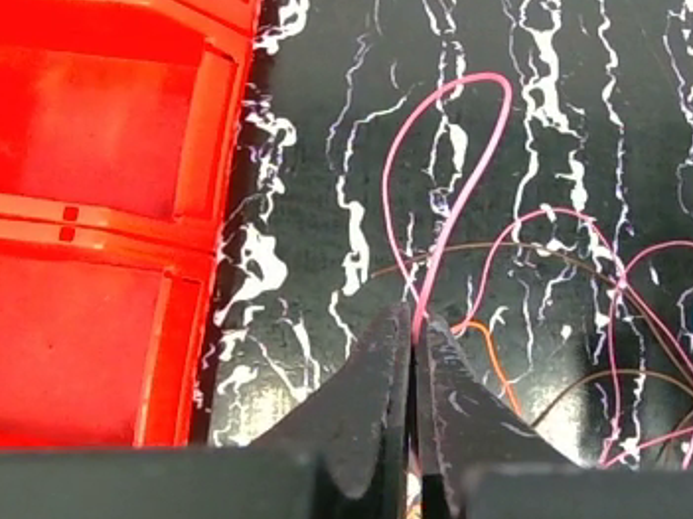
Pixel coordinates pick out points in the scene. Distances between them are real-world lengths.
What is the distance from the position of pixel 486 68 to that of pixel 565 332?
0.524 ft

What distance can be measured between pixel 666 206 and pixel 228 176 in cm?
24.6

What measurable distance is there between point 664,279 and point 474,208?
11.4cm

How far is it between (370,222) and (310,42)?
4.47 inches

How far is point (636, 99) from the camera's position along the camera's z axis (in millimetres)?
432

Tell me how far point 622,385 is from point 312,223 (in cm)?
19.5

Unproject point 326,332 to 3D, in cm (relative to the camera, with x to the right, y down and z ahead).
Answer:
(-1.0, 4.0, 43.2)

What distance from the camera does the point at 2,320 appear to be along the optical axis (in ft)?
1.470

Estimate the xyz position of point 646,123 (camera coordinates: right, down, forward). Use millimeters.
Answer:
(174, -79, 429)

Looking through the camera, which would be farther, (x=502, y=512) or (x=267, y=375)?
(x=267, y=375)

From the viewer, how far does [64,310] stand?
0.445 metres

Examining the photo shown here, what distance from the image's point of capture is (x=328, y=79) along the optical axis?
1.479 ft

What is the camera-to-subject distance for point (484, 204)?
433 millimetres

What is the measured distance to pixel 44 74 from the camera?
1.523 ft

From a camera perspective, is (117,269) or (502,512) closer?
(502,512)

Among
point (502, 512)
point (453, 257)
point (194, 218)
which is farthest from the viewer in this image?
point (453, 257)

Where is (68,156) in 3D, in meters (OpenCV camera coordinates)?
(-0.158, -0.059, 0.457)

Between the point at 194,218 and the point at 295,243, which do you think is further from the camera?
the point at 295,243

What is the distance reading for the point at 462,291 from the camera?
1.403 feet

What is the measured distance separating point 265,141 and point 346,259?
0.275 feet

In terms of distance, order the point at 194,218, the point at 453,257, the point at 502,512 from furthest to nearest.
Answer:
the point at 453,257 > the point at 194,218 > the point at 502,512

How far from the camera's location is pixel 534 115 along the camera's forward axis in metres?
0.436

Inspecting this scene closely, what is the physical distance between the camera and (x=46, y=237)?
1.216 feet
